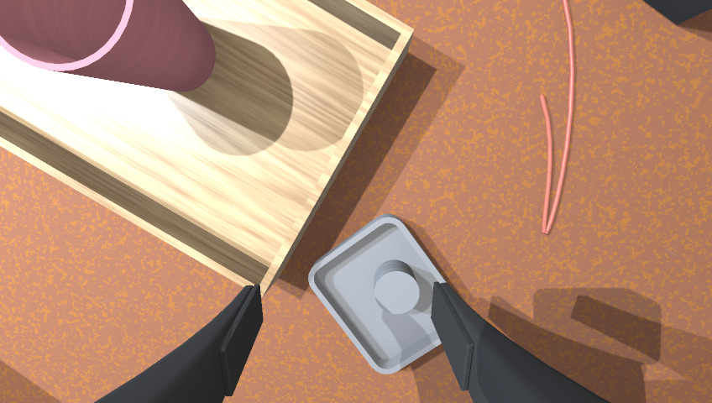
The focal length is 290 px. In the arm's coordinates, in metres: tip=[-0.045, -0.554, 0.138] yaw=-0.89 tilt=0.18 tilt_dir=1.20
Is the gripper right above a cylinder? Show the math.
Cylinder: pixel (395, 287)
Going straight down, the gripper lands at: (359, 240)
Gap right in the image ≈ 0.026 m
Gap up in the image ≈ -0.026 m
Image right, in the arm's axes = (cos(yaw), sin(yaw)) = (cos(-0.89), sin(-0.89)) = (0.629, -0.777)
Image up, in the arm's axes = (-sin(yaw), cos(yaw)) = (0.777, 0.629)
Move = gap right · image right + gap up · image up = 0.026 · (0.629, -0.777) + (-0.026) · (0.777, 0.629) = (-0.004, -0.037) m
Target = tip + move = (-0.045, -0.554) + (-0.004, -0.037) = (-0.049, -0.591) m
Length of the move = √((-0.004)² + (-0.037)²) = 0.037 m
Lined up (within 0.02 m)? 0.037 ≥ 0.02, so no
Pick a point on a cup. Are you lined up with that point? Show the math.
Cup: pixel (130, 56)
Going straight down, the gripper lands at: (359, 240)
Gap right in the image ≈ -0.106 m
Gap up in the image ≈ 0.106 m
Image right, in the arm's axes = (cos(yaw), sin(yaw)) = (cos(-0.89), sin(-0.89)) = (0.629, -0.777)
Image up, in the arm's axes = (-sin(yaw), cos(yaw)) = (0.777, 0.629)
Move = gap right · image right + gap up · image up = -0.106 · (0.629, -0.777) + 0.106 · (0.777, 0.629) = (0.016, 0.149) m
Target = tip + move = (-0.045, -0.554) + (0.016, 0.149) = (-0.029, -0.405) m
Length of the move = √(0.016² + 0.149²) = 0.150 m
Lined up (within 0.02 m)? 0.150 ≥ 0.02, so no
